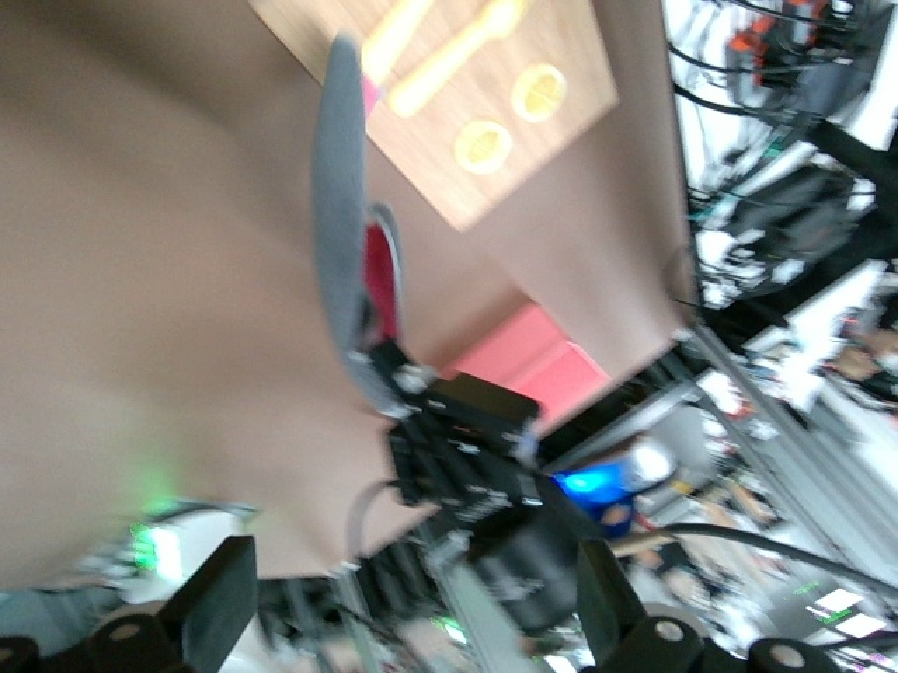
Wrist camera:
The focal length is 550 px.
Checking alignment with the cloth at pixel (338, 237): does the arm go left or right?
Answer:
left
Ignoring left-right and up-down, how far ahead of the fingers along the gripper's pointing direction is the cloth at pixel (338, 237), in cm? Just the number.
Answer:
16.9
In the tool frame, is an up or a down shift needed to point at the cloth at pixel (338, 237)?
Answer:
up
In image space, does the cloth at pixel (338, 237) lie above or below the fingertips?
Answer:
above
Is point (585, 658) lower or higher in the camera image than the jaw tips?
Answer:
lower
